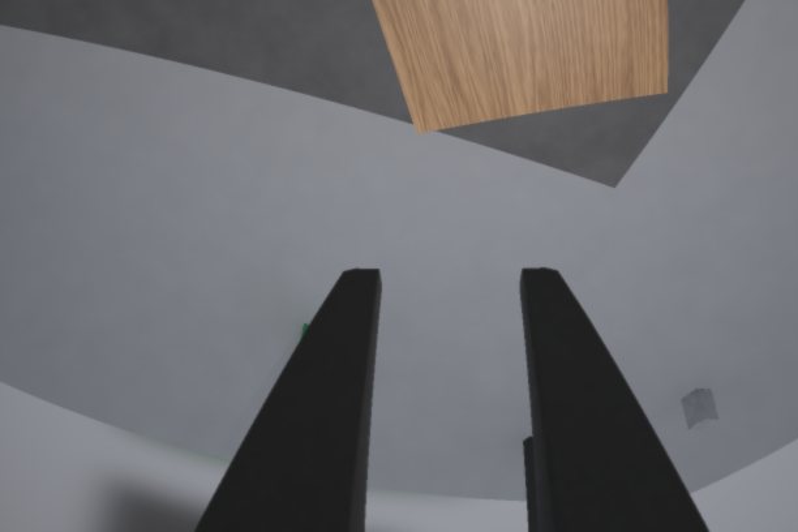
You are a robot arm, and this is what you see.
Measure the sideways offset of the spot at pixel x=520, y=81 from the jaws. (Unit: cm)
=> Right: 7.2 centimeters
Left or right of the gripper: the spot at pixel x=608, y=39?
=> Right
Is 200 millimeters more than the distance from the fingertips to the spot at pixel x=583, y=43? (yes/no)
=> No
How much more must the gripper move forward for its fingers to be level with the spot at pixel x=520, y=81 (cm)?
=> 38.0 centimeters
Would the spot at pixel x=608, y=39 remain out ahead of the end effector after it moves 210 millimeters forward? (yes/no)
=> Yes
